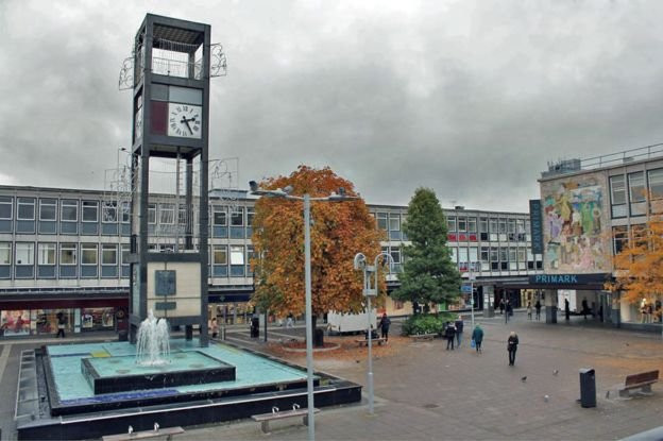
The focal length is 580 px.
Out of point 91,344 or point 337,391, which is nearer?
point 337,391

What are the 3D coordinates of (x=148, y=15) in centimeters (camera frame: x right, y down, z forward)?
(-1095, -1225, 3453)

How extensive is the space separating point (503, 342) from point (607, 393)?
17.9 meters

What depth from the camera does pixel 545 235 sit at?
171 ft

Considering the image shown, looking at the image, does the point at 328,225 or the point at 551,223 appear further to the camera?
the point at 551,223

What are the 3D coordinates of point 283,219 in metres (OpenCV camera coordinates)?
(-2.90, -0.06, 34.66)

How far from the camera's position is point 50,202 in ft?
156

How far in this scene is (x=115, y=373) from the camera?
71.8 feet

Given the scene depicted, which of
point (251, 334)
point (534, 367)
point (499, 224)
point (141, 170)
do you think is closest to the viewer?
point (534, 367)

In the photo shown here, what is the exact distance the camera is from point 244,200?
2151 inches

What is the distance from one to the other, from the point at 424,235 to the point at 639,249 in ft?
57.8

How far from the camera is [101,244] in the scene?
49.1m

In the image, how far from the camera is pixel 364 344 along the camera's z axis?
38.0 metres

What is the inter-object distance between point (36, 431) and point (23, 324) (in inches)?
1387

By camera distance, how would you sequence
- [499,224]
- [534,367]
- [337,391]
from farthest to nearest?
[499,224], [534,367], [337,391]

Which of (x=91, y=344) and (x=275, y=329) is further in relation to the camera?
(x=275, y=329)

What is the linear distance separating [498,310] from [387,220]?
729 inches

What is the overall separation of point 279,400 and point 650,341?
29.2m

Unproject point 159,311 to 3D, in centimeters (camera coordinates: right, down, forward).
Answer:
(-972, 518, 3275)

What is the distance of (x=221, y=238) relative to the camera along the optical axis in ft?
176

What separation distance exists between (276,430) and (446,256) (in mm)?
30906

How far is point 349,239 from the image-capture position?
35688 millimetres

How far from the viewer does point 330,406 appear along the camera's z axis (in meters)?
20.2
